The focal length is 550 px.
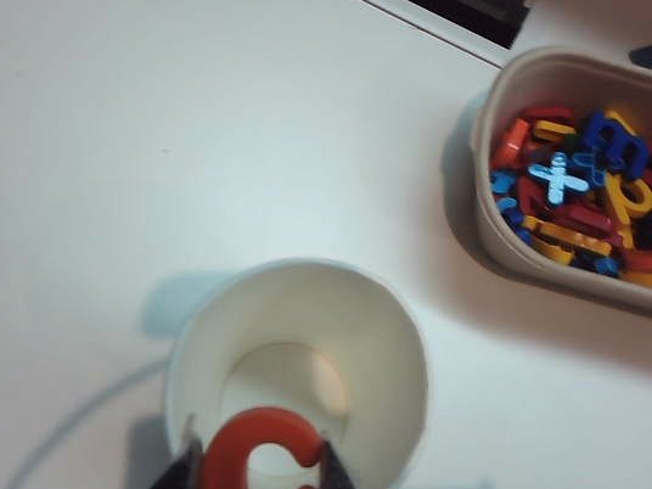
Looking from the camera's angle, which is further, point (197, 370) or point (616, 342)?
point (616, 342)

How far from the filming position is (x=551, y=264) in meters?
0.21

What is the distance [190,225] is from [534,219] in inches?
6.24

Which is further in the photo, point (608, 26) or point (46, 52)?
point (608, 26)

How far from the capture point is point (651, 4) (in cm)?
34.3

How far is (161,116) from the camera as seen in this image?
0.887 feet

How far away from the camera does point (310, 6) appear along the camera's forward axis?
0.31m

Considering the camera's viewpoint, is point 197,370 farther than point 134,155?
No

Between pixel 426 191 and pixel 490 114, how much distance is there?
0.05 meters

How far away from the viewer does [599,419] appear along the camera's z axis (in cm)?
24.7

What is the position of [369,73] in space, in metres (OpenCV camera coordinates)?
(0.023, -0.092, 0.297)

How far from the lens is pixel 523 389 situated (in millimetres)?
247

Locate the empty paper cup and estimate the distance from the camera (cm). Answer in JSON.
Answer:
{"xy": [296, 363], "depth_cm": 23.2}

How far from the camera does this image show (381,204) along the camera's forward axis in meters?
0.27

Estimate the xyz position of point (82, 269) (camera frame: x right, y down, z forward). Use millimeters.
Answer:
(-106, 11, 238)

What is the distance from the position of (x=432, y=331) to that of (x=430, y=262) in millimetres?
33

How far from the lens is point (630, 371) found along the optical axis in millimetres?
257

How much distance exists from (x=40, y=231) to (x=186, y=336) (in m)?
0.13
